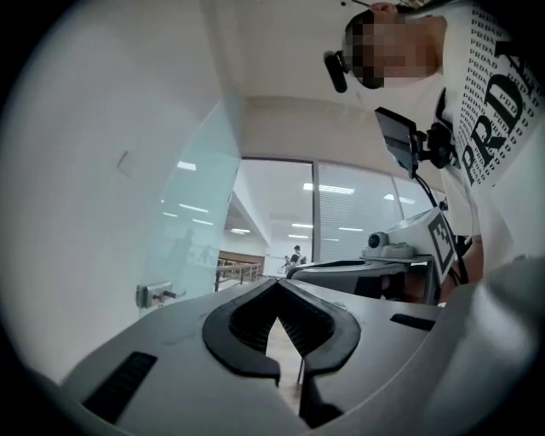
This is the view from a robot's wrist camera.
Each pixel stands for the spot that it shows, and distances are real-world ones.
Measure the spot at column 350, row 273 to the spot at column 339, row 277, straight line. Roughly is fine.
1cm

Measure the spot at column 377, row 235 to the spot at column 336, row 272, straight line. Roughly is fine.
10cm

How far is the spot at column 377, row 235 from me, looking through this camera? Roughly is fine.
14cm

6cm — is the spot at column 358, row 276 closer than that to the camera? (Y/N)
N

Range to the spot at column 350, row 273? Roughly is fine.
9cm

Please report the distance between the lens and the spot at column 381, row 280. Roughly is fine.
8cm

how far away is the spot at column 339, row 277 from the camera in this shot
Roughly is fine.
9cm

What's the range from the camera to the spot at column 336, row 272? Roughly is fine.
9cm

